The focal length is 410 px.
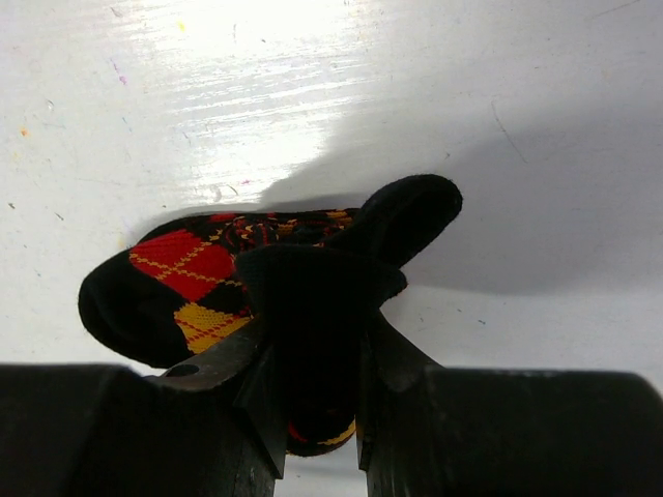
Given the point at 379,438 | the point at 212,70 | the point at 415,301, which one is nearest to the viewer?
the point at 379,438

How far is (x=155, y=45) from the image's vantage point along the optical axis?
0.438ft

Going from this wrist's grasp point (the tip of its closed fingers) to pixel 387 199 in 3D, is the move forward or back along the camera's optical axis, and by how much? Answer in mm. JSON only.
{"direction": "back", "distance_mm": 35}

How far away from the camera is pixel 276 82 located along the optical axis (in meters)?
0.131

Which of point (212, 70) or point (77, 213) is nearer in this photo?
point (212, 70)

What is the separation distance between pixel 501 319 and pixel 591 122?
3.01 inches

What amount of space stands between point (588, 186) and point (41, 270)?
0.809 ft

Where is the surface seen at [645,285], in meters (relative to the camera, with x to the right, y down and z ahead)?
(0.104, 0.013, 0.137)

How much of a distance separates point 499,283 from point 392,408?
130 mm

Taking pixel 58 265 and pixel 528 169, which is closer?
pixel 528 169

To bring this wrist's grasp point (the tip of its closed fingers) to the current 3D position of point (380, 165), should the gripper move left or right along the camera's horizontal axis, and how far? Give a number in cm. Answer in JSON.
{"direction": "right", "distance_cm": 1.9}

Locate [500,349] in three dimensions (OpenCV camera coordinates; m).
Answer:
(0.065, 0.042, 0.164)

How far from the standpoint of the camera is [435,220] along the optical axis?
12.7cm

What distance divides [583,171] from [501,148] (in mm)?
25

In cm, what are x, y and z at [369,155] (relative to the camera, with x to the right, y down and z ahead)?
(1.0, -3.0, 13.6)

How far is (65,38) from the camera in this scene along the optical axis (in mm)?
140

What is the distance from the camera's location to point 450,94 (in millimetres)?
121

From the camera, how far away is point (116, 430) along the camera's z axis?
1.27 inches

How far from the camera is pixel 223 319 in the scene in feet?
0.563

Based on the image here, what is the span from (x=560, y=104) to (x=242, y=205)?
0.112m

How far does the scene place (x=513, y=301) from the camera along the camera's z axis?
15.2cm

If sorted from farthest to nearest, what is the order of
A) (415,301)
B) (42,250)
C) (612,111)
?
1. (42,250)
2. (415,301)
3. (612,111)

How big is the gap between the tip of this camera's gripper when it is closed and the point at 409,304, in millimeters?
37

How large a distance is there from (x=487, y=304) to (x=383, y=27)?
0.339 feet

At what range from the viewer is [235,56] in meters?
0.130

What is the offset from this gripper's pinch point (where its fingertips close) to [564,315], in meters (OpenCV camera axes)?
(0.088, 0.007, 0.000)
